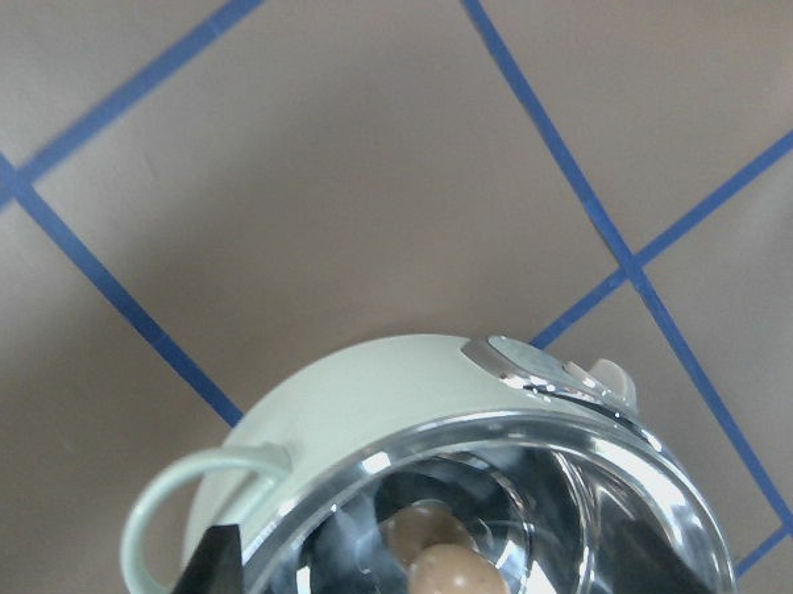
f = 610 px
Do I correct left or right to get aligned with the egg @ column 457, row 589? right
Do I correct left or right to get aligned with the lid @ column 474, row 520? right
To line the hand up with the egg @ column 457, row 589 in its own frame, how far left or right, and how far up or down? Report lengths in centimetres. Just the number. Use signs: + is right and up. [2.5, -7.8]
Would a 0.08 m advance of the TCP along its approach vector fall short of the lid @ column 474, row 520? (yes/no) Yes
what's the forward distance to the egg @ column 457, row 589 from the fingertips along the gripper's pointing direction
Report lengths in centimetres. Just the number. 11.0
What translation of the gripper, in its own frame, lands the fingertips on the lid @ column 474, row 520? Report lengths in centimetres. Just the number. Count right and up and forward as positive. [4.1, -7.0, 16.3]
